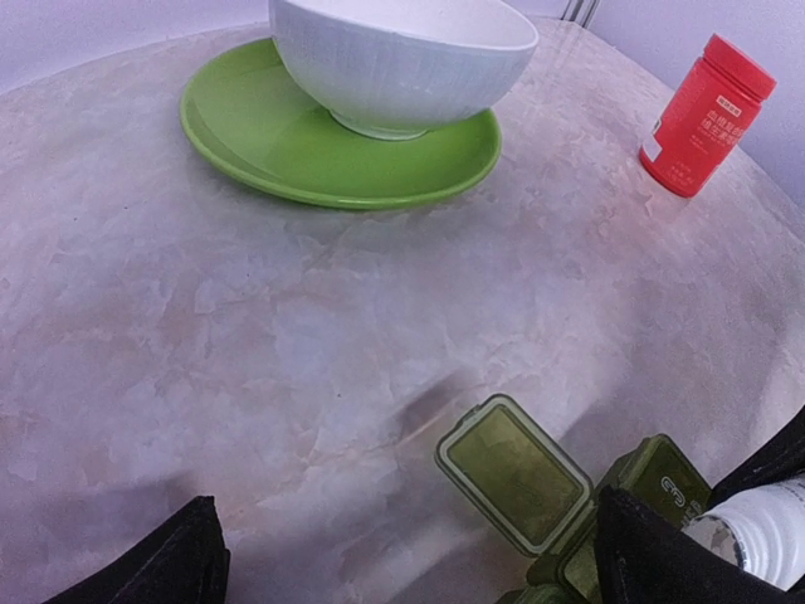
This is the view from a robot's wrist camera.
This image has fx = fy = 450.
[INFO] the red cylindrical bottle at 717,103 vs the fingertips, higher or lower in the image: higher
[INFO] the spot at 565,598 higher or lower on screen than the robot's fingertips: lower
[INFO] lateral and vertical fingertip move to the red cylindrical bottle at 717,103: 0.188 m right, 0.106 m up
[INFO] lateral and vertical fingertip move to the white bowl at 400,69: 0.002 m left, 0.098 m up
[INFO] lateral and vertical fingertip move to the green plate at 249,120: 0.070 m left, 0.081 m up
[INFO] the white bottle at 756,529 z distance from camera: 0.067 m
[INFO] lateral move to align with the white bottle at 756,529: 0.076 m right
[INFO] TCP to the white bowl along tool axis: 0.097 m
